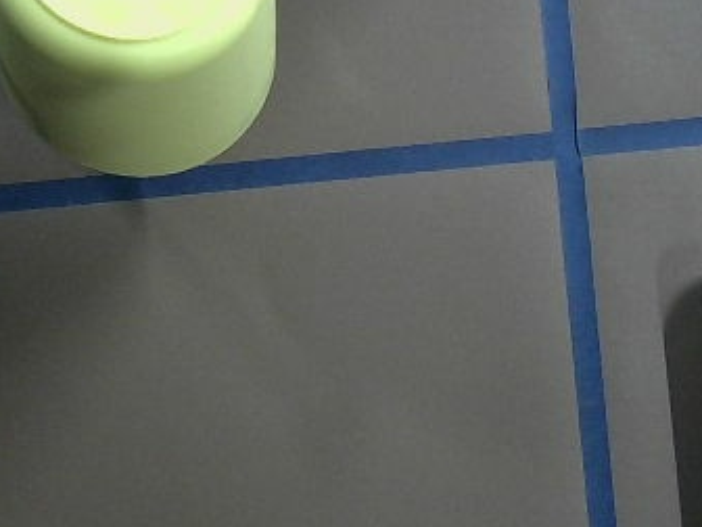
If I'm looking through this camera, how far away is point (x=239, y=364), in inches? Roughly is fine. It's roughly 14 in from the lens.
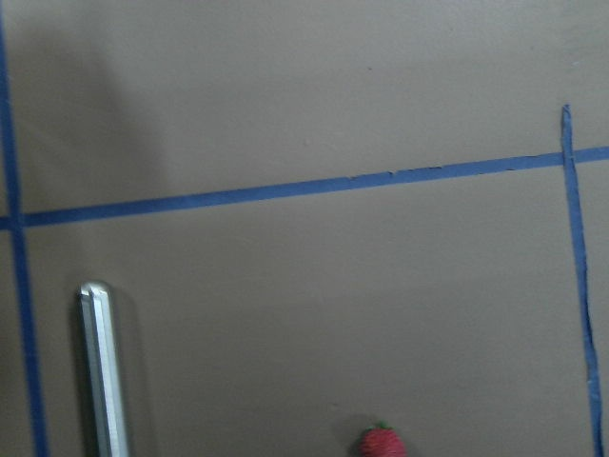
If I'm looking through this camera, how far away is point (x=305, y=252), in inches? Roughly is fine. It's roughly 12 in from the lens.
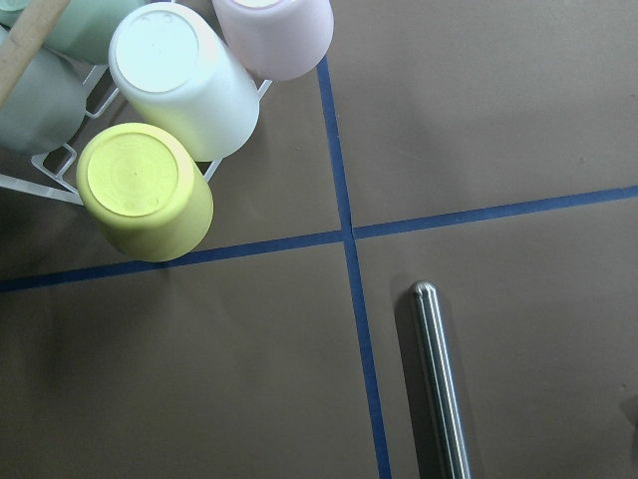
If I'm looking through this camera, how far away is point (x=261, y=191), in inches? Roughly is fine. It's roughly 15 in from the lens.
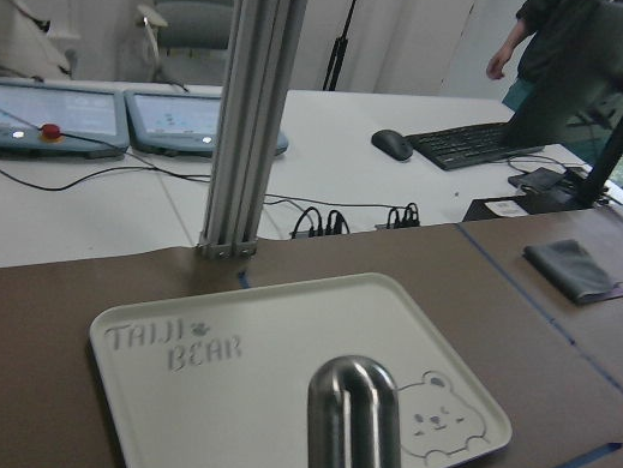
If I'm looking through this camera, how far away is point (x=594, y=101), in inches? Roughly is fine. It's roughly 47 in from the lens.
